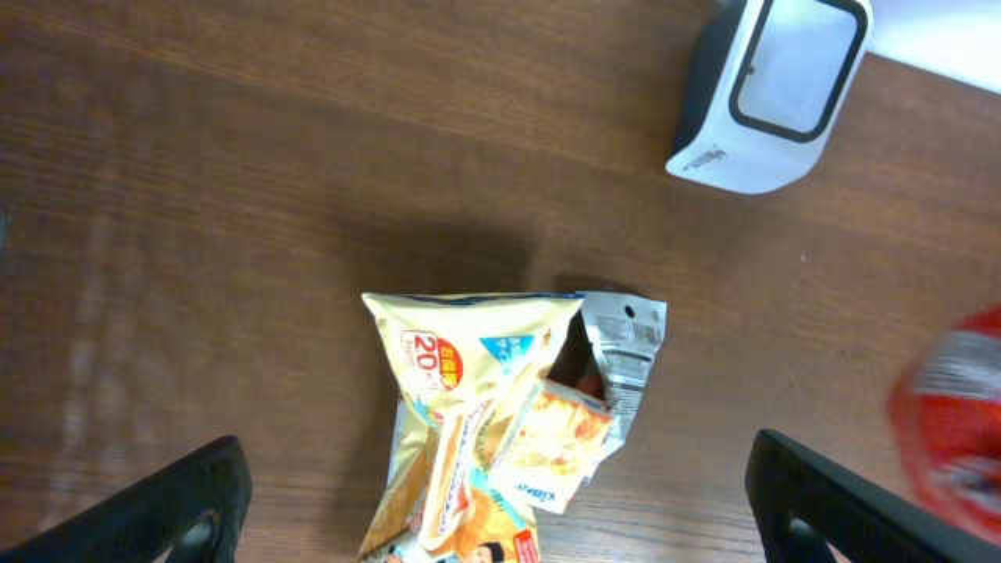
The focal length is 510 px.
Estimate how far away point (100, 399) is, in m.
0.307
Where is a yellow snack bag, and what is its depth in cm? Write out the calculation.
Pixel: (557, 430)
Edge pixels: (523, 501), (578, 392)
Span in the image = √((578 − 523)² + (501 − 392)²) = 122 px
True span ≈ 7.9 cm
Depth = focal length × true span ÷ span in the image = 510 × 7.9 ÷ 122 = 33.0 cm
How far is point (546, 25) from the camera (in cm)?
36.6
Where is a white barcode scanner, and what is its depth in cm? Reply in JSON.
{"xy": [779, 47], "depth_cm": 31.4}
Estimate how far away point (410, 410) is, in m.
0.334
